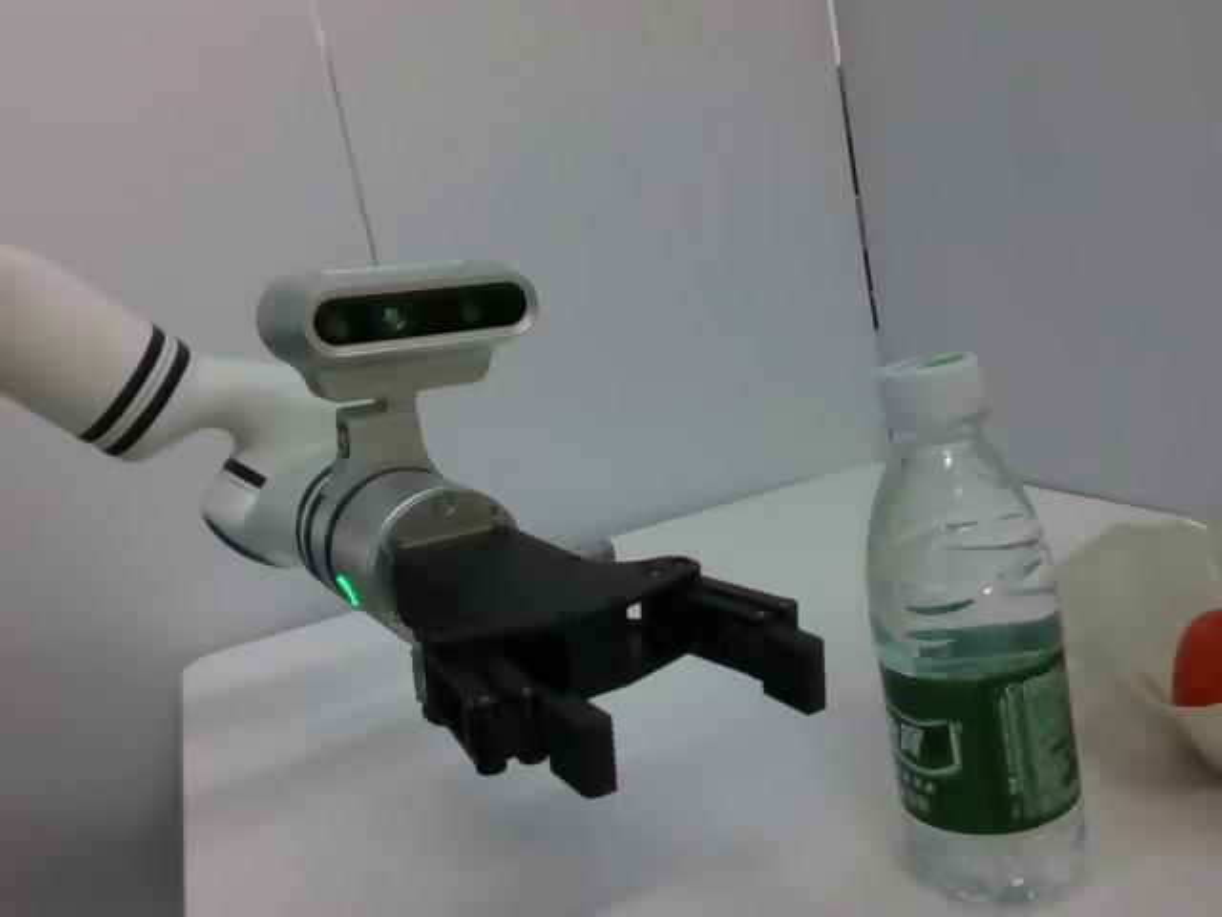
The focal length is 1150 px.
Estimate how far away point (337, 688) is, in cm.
71.7
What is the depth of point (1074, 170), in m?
0.74
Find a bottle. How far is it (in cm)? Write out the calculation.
Position in the image: (965, 612)
Opposite edges: (875, 642), (1059, 620)
Size in pixels = √((1059 - 875)² + (642 - 620)²) = 185 px
Actual size ≈ 5.7 cm
Depth = focal length · actual size / size in pixels = 1150 · 5.7 / 185 = 35.4 cm
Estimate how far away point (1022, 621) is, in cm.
36.1
